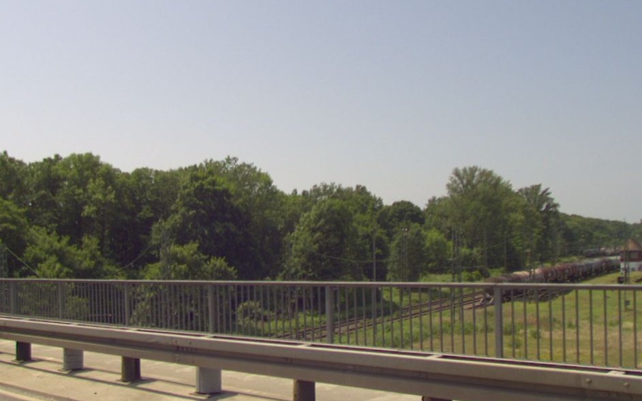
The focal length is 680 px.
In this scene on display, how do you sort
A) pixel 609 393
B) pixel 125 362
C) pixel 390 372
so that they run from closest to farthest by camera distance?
pixel 125 362, pixel 609 393, pixel 390 372

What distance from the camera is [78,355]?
8.60m

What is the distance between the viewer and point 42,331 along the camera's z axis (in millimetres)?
8487

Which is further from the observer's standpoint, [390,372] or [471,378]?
[390,372]

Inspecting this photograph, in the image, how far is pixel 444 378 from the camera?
50633 mm

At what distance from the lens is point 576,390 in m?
46.3

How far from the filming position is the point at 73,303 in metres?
13.3

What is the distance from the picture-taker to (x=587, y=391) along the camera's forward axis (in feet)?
151

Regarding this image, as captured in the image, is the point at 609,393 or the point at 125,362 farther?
the point at 609,393

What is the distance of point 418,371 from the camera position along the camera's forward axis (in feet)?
177

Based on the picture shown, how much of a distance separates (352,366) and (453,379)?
28.0 feet

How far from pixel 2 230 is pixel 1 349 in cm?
7452

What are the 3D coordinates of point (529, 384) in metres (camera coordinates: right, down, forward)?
(14.01, 12.26, 48.11)

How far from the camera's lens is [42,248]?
242 feet

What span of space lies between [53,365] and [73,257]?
7165 cm

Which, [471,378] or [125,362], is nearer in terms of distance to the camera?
[125,362]

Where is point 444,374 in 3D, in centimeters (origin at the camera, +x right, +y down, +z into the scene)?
(913, 1284, 5242)

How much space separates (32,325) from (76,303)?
4.77m

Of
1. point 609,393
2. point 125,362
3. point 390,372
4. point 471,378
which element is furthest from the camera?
point 390,372

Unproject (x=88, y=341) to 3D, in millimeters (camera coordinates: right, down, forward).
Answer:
(-2874, 1685, 7992)

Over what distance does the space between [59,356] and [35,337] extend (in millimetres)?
1471

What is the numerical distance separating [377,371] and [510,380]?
10004mm

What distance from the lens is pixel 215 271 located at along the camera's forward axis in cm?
7787
